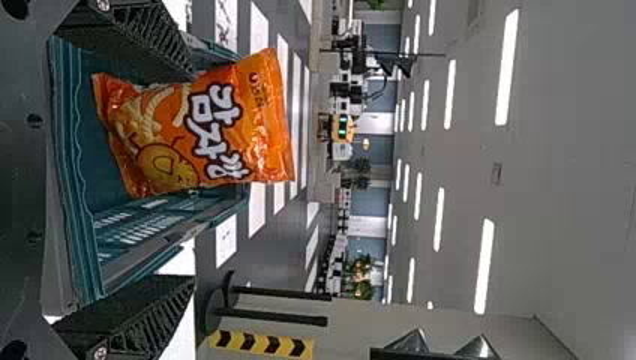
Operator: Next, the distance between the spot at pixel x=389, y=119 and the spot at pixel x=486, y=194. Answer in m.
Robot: About 8.58 meters apart.
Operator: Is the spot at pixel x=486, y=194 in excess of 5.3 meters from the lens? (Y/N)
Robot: N
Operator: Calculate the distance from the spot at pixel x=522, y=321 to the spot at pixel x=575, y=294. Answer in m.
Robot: approx 0.58 meters
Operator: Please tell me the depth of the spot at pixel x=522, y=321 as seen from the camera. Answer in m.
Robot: Estimated at 2.79 meters.
